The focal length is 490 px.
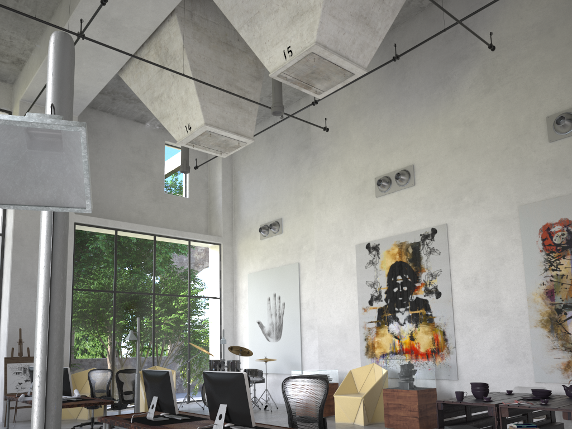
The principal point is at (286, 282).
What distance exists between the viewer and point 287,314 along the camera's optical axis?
538 inches

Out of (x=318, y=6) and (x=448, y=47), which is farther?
(x=448, y=47)

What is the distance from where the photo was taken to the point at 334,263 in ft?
38.9

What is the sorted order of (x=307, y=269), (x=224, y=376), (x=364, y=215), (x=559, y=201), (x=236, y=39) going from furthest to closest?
1. (x=307, y=269)
2. (x=364, y=215)
3. (x=236, y=39)
4. (x=559, y=201)
5. (x=224, y=376)

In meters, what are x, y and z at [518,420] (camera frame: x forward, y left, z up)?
(5.83, -2.76, -1.64)

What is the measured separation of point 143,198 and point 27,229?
12.4 ft

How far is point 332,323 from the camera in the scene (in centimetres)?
1177

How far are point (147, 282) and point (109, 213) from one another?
1896 centimetres

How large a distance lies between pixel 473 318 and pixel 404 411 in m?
2.16

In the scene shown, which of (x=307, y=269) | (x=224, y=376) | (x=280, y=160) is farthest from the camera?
(x=280, y=160)

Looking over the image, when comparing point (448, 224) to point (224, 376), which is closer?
point (224, 376)

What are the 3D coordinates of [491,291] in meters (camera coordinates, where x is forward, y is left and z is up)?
(8.85, -3.71, -0.15)

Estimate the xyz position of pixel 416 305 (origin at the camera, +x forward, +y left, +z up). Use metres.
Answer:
(10.01, -2.66, -0.46)

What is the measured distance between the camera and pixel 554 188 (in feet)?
26.8

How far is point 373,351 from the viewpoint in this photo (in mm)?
10748

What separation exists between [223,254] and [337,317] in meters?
5.42

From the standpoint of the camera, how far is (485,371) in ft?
29.0

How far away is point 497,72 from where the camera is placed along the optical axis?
906 cm

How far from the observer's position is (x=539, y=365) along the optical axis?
26.6ft

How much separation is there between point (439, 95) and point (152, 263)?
27.8m

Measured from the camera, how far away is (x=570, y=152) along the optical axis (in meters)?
8.01

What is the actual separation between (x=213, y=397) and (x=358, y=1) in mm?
6160

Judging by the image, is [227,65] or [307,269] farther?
[307,269]
